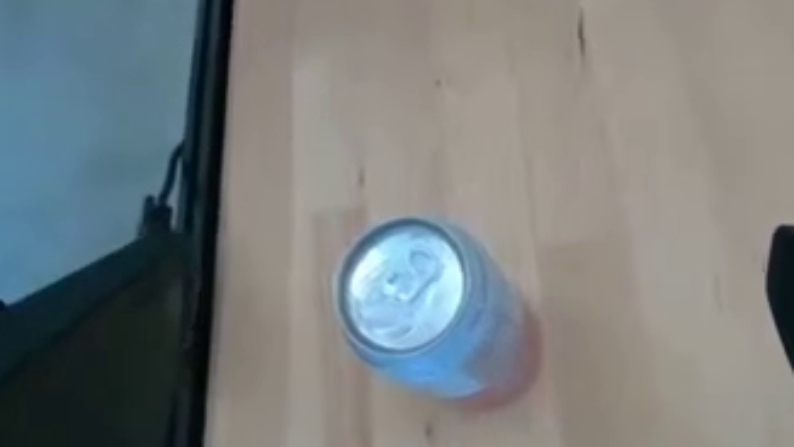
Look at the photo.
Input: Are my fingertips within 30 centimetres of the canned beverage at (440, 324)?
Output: yep
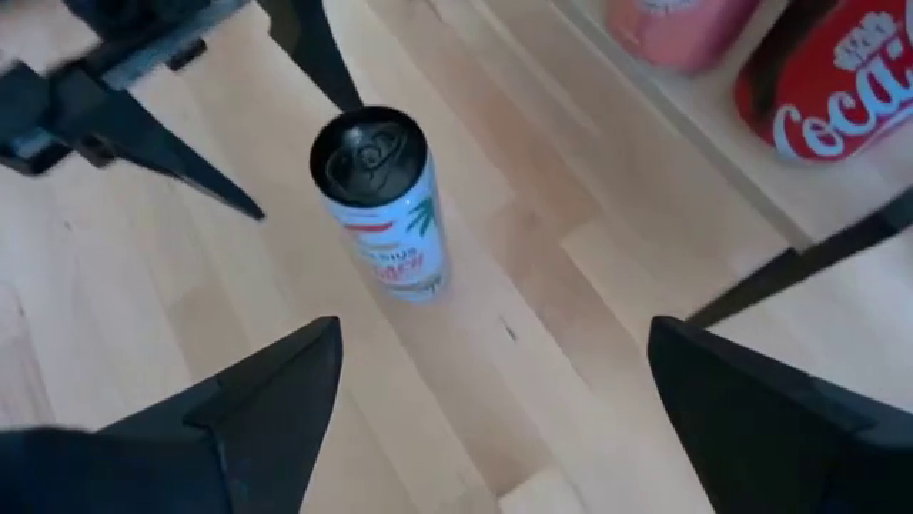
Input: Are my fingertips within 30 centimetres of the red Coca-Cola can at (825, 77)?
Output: yep
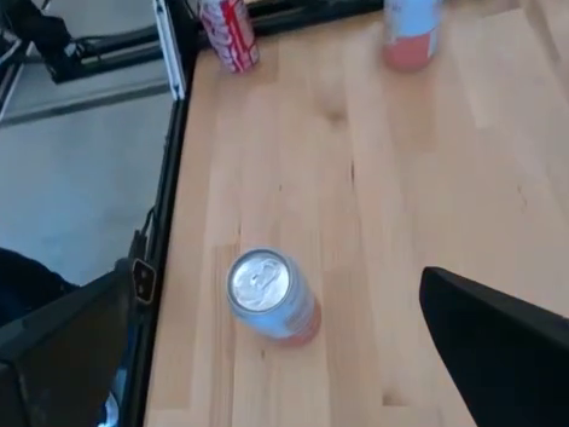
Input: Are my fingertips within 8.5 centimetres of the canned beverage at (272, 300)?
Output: nope
